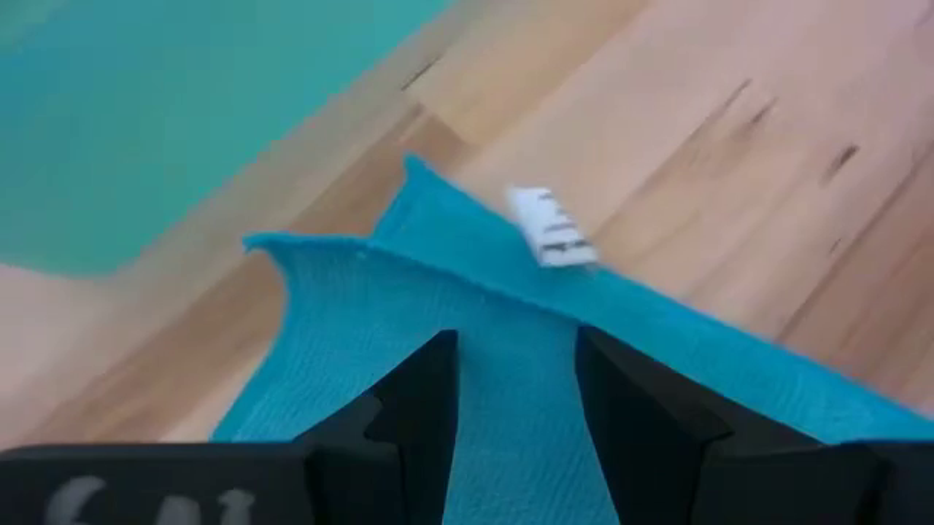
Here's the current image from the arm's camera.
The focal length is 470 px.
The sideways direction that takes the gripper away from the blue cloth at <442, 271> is right.
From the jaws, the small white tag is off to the right as seen in the photo.
